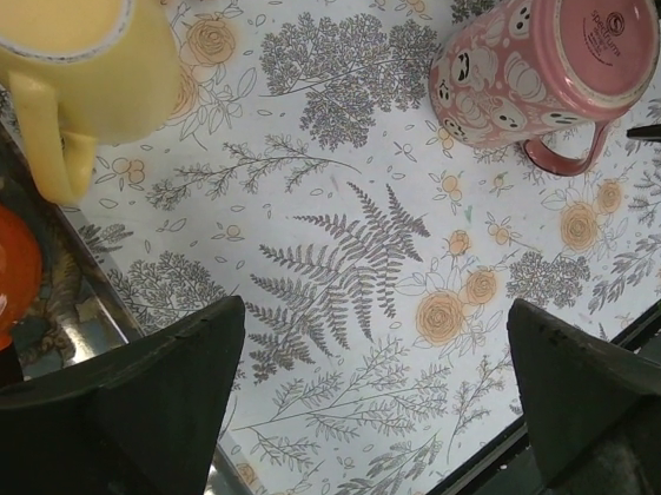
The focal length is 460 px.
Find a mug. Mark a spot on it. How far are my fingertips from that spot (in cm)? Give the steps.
Where the fingertips would meet: at (372, 308), depth ≈ 14.9 cm
Mug: at (561, 55), depth ≈ 22.5 cm
Forward = object depth − fingertip depth = 22.5 − 14.9 = 7.6 cm
Right of the fingertips ≈ 9.2 cm
Down from the fingertips ≈ -11.4 cm
Distance = √(forward² + right² + down²) = √(7.6² + 9.2² + (-11.4)²) = 16.5 cm
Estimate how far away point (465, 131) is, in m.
0.32
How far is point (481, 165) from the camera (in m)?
0.35
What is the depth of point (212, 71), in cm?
27.6
